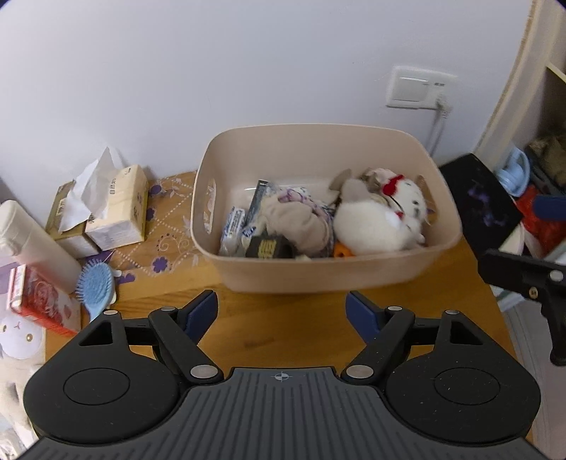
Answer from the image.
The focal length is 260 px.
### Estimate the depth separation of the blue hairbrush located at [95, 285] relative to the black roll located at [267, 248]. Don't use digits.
five centimetres

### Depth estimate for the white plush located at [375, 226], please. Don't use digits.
twenty-five centimetres

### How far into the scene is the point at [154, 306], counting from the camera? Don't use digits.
thirty-two centimetres

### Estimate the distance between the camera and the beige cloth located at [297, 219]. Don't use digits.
twenty-eight centimetres

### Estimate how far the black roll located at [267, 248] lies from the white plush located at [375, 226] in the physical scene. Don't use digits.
eleven centimetres

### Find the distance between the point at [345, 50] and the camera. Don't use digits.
thirty-three centimetres

